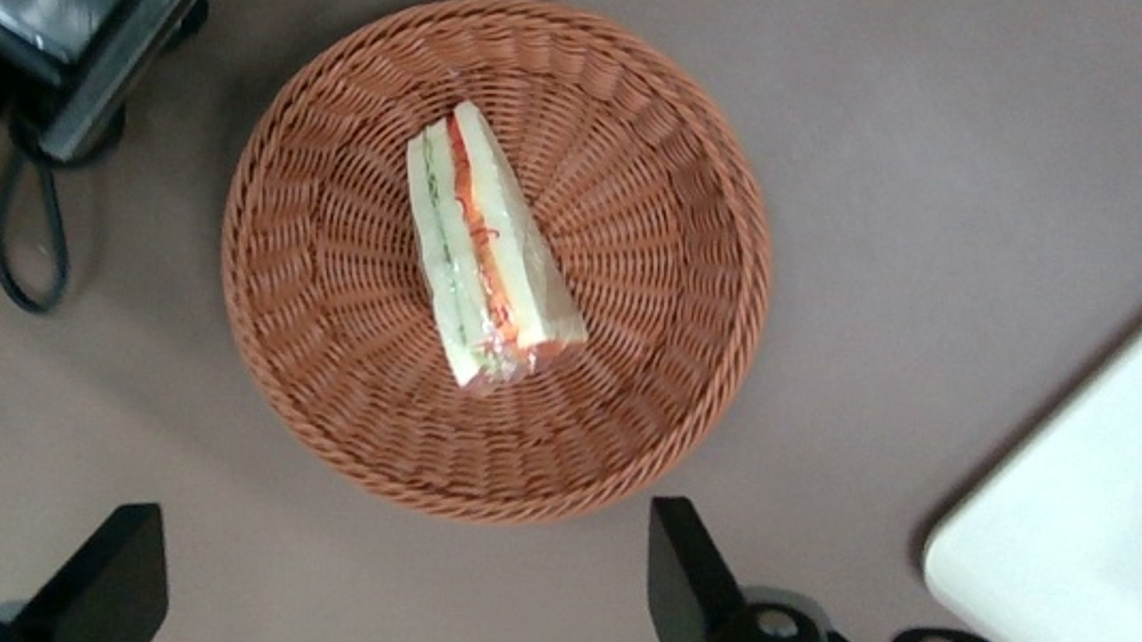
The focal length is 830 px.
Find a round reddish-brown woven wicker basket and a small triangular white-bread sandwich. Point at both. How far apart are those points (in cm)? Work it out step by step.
Round reddish-brown woven wicker basket: pixel (664, 141), depth ≈ 45.4 cm
Small triangular white-bread sandwich: pixel (481, 252), depth ≈ 39.7 cm
Offset in the image plane ≈ 11.5 cm
Depth offset = 45.4 − 39.7 = 5.7 cm
Straight-line distance = √(offset in the image plane² + depth offset²) = √(11.5² + 5.7²) = 12.8 cm
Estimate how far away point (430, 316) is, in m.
0.497
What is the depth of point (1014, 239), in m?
0.481
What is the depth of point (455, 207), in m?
0.419
